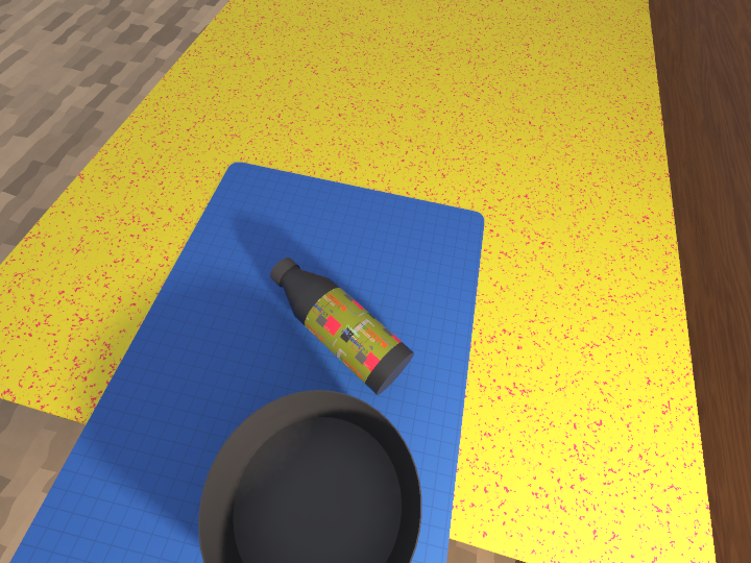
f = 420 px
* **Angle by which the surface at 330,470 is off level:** 0 deg
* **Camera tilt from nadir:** 30 deg
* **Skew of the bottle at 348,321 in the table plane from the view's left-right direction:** 43 deg
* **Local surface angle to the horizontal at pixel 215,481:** 88 deg
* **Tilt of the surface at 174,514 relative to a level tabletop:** 0 deg
